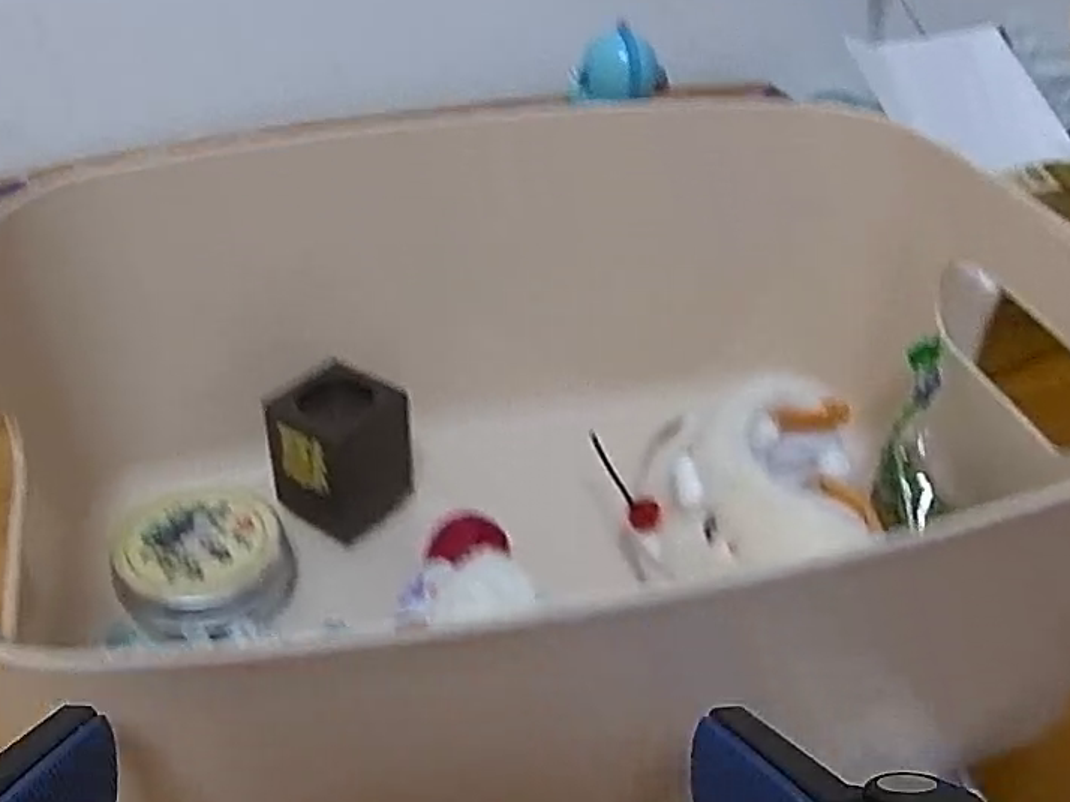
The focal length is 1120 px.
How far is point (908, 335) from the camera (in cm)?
35.1
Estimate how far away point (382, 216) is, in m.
0.34
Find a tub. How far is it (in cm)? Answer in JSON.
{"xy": [561, 766], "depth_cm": 19.6}
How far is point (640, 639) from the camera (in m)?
0.17
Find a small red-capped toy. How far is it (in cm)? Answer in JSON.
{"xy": [471, 564], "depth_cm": 28.0}
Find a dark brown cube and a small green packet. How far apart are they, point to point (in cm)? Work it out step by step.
Dark brown cube: pixel (339, 447), depth ≈ 32.8 cm
Small green packet: pixel (913, 451), depth ≈ 31.1 cm
Gap in the image plane ≈ 17.1 cm
Depth gap = 32.8 − 31.1 = 1.7 cm
Distance = √(gap in the image plane² + depth gap²) = √(17.1² + 1.7²) = 17.2 cm
